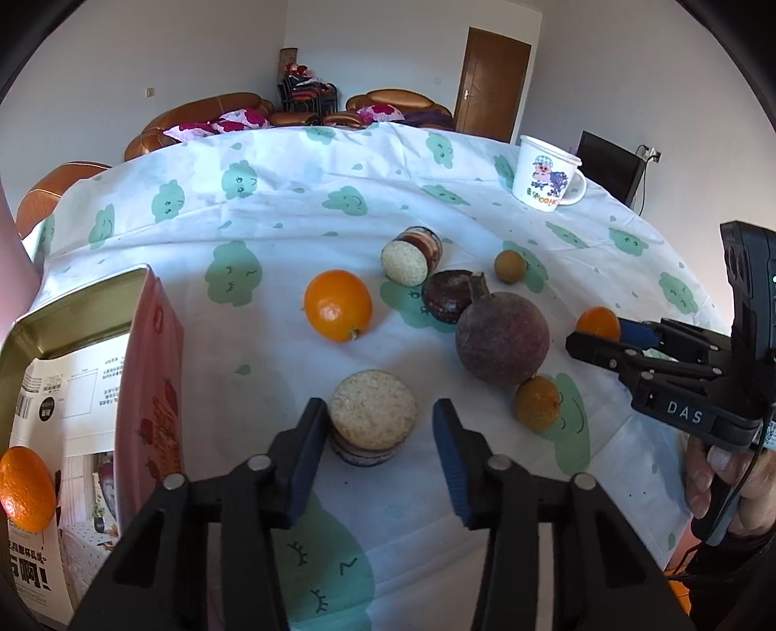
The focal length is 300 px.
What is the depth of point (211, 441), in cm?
11.4
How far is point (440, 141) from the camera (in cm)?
36.7
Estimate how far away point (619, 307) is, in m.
0.223
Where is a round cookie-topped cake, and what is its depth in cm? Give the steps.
Location: (372, 421)
Opposite edges: (334, 391), (402, 443)
Size in pixels = √((402 - 334)² + (443 - 391)²) = 86 px
Actual size ≈ 3.2 cm
Distance = focal length × actual size / size in pixels = 300 × 3.2 / 86 = 11.2 cm
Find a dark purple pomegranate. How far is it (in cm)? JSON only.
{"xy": [502, 340], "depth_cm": 12.4}
